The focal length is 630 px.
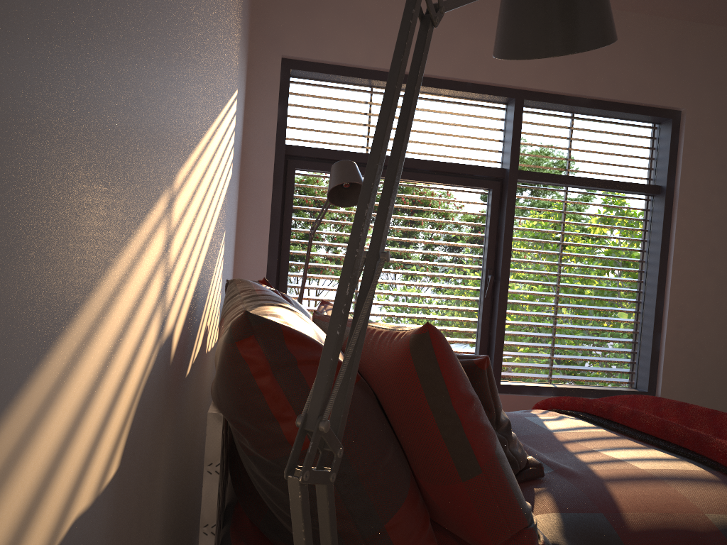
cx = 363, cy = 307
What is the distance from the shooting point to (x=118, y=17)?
0.64 m

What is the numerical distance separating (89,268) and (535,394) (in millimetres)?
3801

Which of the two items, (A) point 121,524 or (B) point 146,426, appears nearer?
(A) point 121,524

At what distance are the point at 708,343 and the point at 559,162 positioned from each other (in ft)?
5.17

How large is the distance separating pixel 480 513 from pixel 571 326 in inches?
125

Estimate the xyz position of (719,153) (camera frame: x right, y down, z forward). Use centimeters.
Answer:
(236, -102, 417)

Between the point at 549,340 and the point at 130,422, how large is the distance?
371 cm

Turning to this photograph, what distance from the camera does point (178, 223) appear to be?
1.20 meters

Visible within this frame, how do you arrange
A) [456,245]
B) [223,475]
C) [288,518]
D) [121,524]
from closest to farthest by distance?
[121,524]
[288,518]
[223,475]
[456,245]

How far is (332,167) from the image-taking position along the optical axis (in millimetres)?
2919

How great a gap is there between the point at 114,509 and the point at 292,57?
340 cm

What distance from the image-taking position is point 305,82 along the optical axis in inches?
153

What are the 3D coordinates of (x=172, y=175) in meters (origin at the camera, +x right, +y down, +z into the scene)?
(-0.33, -0.23, 1.08)

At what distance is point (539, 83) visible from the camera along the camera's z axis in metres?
3.95

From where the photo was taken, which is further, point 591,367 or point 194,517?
point 591,367

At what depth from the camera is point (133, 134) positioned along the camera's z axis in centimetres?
75

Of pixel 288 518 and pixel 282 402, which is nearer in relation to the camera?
pixel 282 402

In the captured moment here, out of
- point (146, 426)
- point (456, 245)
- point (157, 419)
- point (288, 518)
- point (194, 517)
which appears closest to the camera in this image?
point (146, 426)

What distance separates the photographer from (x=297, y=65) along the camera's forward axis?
3752mm

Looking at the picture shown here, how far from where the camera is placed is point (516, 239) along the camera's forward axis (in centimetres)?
415

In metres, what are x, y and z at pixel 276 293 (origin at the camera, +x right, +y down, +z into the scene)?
(-0.24, -0.04, 1.77)

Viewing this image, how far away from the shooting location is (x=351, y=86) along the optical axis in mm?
3933

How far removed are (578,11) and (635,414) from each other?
1.82 m
